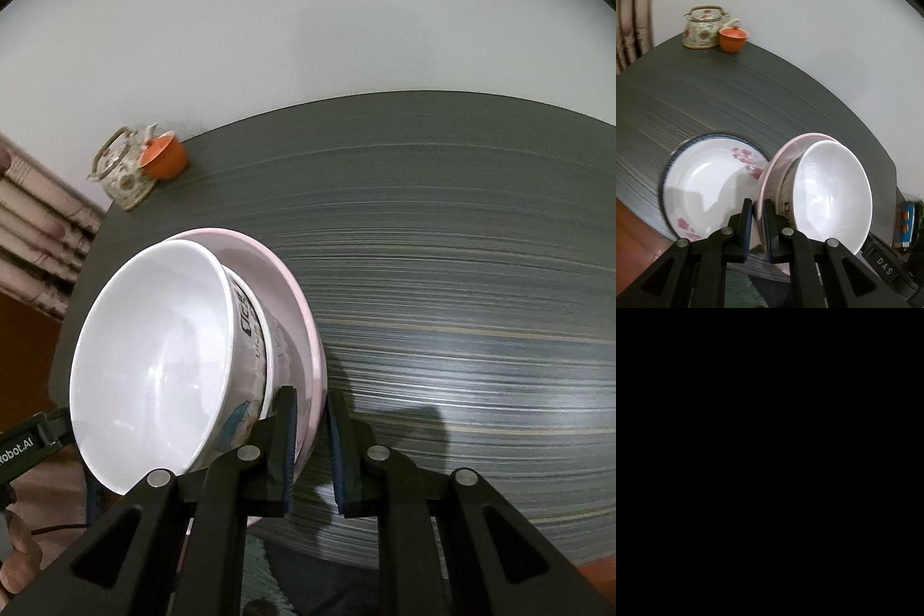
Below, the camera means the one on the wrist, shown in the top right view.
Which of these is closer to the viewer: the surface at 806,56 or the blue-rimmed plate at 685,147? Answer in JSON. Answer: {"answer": "blue-rimmed plate at 685,147"}
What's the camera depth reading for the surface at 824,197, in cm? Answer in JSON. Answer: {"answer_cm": 15.3}
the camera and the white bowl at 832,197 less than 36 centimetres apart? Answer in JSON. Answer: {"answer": true}
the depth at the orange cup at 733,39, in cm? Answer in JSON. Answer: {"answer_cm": 28.7}
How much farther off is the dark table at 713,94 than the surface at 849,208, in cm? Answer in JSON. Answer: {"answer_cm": 12.7}
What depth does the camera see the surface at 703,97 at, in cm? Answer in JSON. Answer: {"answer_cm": 25.7}
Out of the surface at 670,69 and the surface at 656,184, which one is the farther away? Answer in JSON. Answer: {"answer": "surface at 670,69"}
